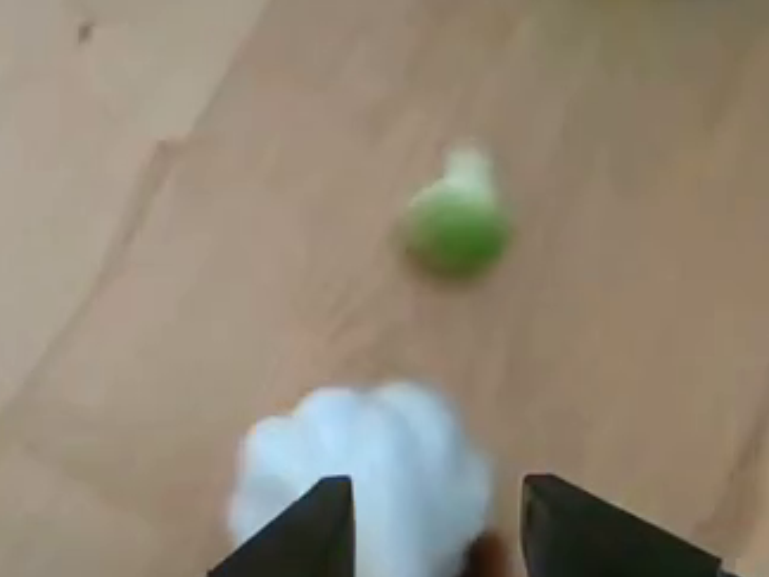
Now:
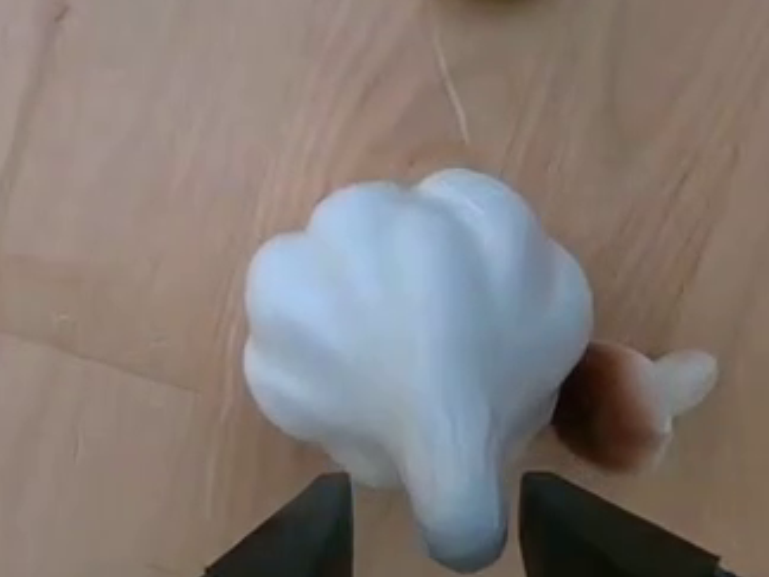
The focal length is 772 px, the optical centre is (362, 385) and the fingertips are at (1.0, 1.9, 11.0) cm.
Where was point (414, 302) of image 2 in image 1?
[370, 473]
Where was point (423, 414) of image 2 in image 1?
[372, 552]
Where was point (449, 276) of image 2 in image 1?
[398, 458]
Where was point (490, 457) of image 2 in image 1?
out of view
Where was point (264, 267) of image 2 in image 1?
[256, 437]
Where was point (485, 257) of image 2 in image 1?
[424, 448]
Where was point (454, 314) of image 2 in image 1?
[399, 485]
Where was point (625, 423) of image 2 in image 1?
out of view
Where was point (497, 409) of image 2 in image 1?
[424, 554]
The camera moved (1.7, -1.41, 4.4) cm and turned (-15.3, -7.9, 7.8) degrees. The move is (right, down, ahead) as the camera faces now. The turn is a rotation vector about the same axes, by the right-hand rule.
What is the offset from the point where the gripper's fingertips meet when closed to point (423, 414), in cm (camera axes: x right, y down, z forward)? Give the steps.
Match in image 1: (372, 552)
Lens distortion: small
Without the rotation = (372, 552) rotated by (15.3, 7.9, -7.8) degrees = (487, 334)
Disparity in y = 334 - 414 = -80 px
Pixels from centre = 334 - 385 = -51 px
Depth = (focal length * move down - pixels from centre * move ahead) / disparity = (772 * (-1.41) - (-51) * 4.4) / (-80) = (-1088.52 - (-224.4)) / (-80) = -864.12 / (-80) = 10.8 cm
Right of the camera = (x - centre x) * depth / focal length = (423 - 362) * 10.8 / 772 = 0.9 cm
Down from the camera = (y - centre y) * depth / focal length = (414 - 385) * 10.8 / 772 = 0.4 cm
Offset = (right, down, depth) - fingertips = (0.9, 0.4, 10.8) - (1.0, 1.9, 11.0) = (-0.1, -1.5, -0.2) cm
Between the fingers? maybe
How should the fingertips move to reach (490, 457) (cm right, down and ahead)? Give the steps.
Match in image 1: out of view, so can't triangulate
Depth by eye: about 10.2 cm
Right of the camera = (x - centre x) * depth / focal length = (490 - 362) * 10.2 / 772 = 1.7 cm
Down from the camera = (y - centre y) * depth / focal length = (457 - 385) * 10.2 / 772 = 1.0 cm
Offset = (right, down, depth) - fingertips = (1.7, 1.0, 10.2) - (1.0, 1.9, 11.0) = (0.7, -0.9, -0.8) cm
Between the fingers? maybe
